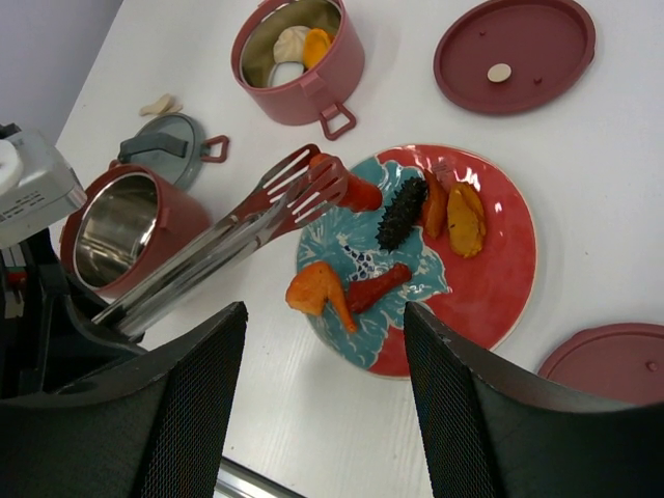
How far am I from the plate @ (478,295), measured at the fingertips? 9 inches
